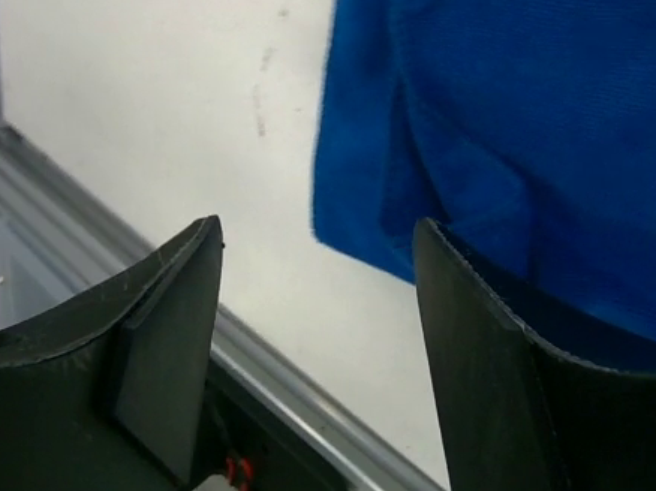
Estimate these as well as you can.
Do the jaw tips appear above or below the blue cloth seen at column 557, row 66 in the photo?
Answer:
Below
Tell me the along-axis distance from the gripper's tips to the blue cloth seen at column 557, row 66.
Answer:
Approximately 4.5 cm
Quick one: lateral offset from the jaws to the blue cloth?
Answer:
6.8 cm right
